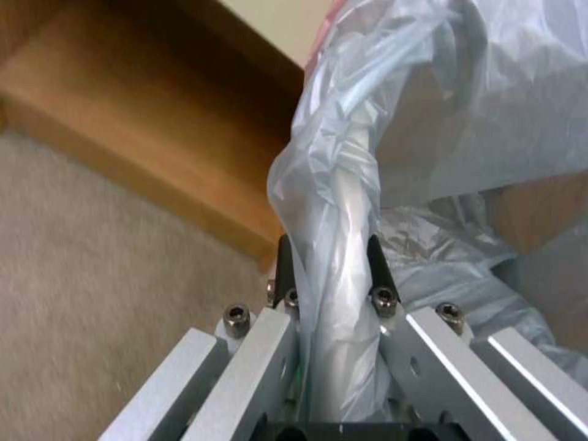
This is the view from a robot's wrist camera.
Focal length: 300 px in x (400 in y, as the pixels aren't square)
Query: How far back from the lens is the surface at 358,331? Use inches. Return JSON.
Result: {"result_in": 3.7}
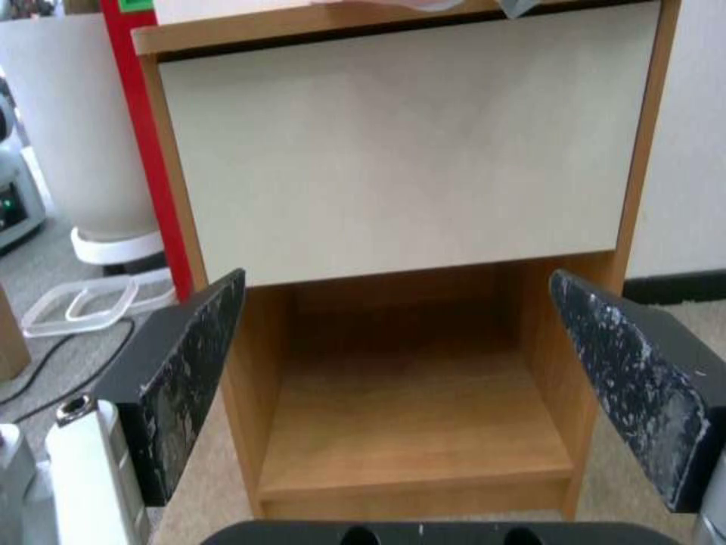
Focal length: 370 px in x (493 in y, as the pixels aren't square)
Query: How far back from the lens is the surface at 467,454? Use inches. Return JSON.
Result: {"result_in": 17.4}
